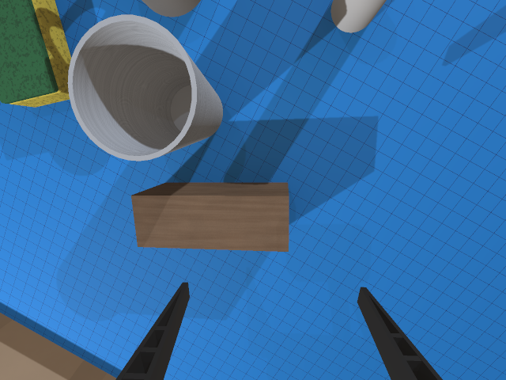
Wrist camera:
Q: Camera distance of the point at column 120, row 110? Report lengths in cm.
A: 18.0 centimeters
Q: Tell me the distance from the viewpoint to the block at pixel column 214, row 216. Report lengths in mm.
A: 199 millimeters
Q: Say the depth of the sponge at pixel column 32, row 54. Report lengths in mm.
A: 218 millimeters
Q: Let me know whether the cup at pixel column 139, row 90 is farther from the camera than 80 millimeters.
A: yep
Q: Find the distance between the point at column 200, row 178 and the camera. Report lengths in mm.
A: 258 millimeters
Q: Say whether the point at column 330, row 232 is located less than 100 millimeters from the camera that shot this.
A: nope
